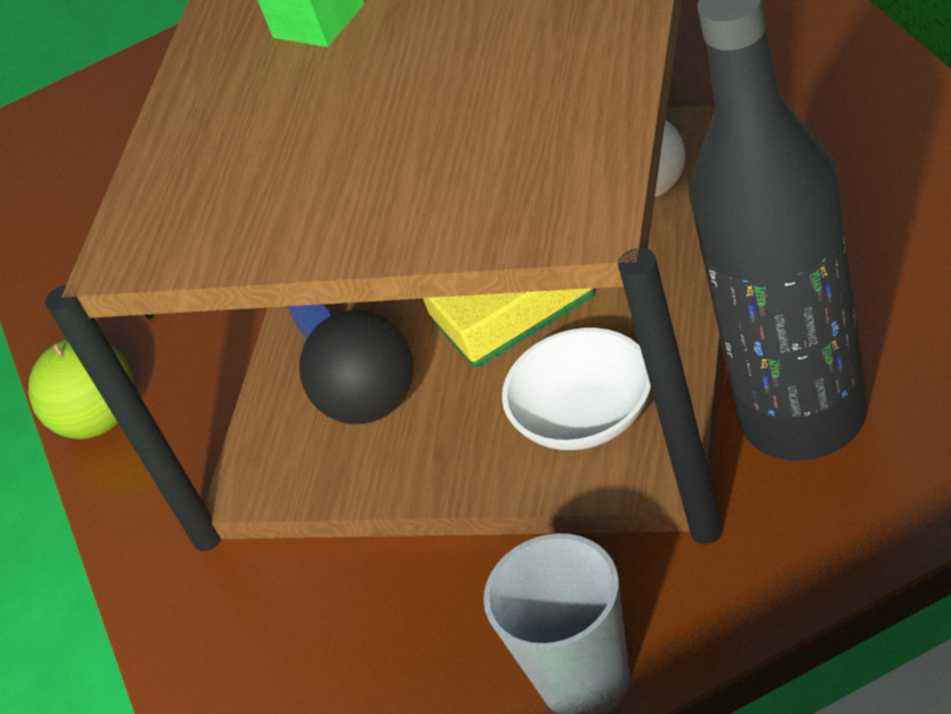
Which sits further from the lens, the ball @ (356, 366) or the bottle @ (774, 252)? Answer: the ball
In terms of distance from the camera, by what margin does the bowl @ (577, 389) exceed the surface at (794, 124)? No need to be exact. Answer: approx. 19 cm
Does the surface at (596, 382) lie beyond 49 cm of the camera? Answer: yes
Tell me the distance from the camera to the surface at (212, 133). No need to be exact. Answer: approx. 100 cm
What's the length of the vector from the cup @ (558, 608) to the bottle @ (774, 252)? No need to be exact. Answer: approx. 22 cm
